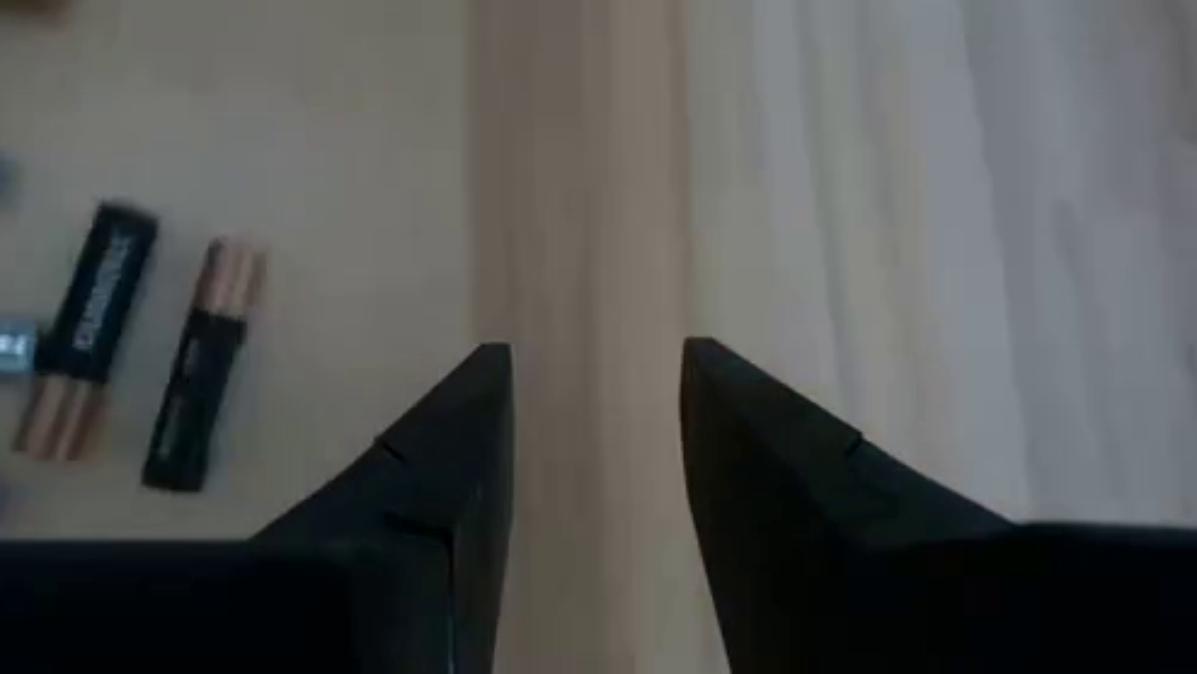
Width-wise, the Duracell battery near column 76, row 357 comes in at 1.0 centimeters.
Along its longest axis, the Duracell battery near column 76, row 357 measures 4.2 centimeters.
